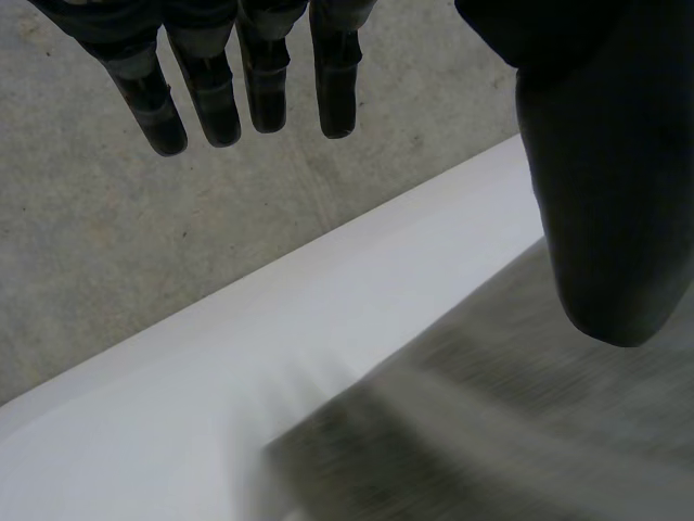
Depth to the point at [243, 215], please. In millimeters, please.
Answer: About 661 mm
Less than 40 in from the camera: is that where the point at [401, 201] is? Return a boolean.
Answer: True
